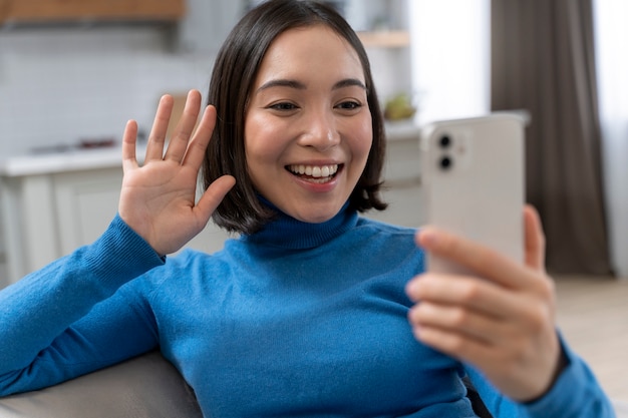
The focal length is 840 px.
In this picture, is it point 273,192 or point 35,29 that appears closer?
point 273,192

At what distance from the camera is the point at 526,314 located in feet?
2.05

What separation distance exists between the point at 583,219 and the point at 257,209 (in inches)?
141

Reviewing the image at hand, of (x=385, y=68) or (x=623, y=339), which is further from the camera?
(x=385, y=68)

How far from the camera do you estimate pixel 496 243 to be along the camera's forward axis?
27.7 inches

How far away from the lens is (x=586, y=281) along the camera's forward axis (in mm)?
4305

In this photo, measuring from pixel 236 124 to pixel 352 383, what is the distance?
40cm

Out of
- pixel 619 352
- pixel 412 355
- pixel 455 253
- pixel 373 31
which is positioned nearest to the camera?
pixel 455 253

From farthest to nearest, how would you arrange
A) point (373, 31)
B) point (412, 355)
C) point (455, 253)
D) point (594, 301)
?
1. point (373, 31)
2. point (594, 301)
3. point (412, 355)
4. point (455, 253)

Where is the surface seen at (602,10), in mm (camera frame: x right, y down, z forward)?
(1451, -999, 4215)

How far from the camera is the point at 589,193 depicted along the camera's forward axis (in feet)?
14.4

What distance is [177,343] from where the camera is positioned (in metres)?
1.18

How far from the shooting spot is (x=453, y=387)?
44.7 inches

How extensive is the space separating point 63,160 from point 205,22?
1346mm

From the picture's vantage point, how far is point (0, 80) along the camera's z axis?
4.03 meters

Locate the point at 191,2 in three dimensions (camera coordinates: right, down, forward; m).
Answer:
(-0.62, -1.04, 4.23)

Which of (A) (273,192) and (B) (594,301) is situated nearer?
(A) (273,192)

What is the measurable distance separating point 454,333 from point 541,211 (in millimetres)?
4211

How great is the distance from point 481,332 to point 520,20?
13.8 ft

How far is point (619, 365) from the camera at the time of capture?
9.96ft

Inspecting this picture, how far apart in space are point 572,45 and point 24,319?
376 centimetres

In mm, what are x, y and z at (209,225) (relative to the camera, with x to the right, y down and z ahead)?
(-216, 33, 1729)

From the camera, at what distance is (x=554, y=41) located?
174 inches
